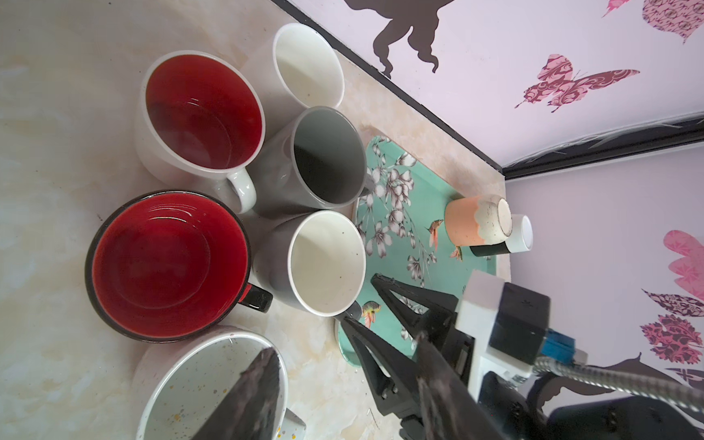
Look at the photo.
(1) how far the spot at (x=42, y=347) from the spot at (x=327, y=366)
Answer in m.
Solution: 0.252 meters
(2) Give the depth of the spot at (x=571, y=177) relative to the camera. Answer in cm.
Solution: 75.6 centimeters
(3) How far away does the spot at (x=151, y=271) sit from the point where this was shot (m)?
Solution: 0.223 meters
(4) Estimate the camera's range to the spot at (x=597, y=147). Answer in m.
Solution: 0.715 meters
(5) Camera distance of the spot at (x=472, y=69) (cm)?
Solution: 50.0 centimeters
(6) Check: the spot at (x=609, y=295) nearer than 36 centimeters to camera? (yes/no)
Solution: No
